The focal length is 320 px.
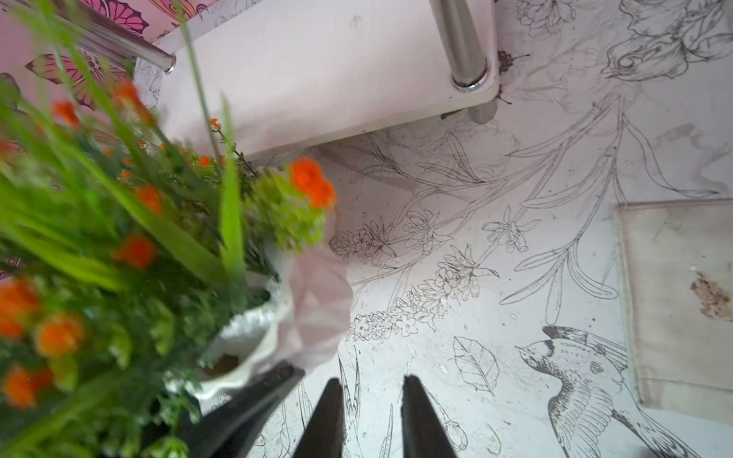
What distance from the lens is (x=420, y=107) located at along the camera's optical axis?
10.40 inches

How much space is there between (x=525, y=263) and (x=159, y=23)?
33.75 inches

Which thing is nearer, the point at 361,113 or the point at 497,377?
the point at 497,377

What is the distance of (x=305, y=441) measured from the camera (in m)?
0.072

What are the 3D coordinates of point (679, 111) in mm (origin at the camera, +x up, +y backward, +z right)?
(81, -228, 232)

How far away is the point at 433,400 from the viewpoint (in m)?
0.289

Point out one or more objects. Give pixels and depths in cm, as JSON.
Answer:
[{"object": "stained cloth", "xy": [718, 297], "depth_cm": 20.3}]

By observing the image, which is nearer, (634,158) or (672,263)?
(672,263)

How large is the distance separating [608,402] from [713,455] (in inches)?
2.14

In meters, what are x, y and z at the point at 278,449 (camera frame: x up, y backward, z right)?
(-0.232, -0.368, -0.100)

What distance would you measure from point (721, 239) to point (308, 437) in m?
0.280

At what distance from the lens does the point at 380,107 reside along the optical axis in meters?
0.285

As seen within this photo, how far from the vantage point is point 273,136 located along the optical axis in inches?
13.89

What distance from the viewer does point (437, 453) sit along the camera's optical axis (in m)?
0.068

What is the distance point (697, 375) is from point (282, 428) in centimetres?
36.9

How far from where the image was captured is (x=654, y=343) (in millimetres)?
216

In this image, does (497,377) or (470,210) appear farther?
(470,210)

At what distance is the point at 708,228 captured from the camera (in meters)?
0.207
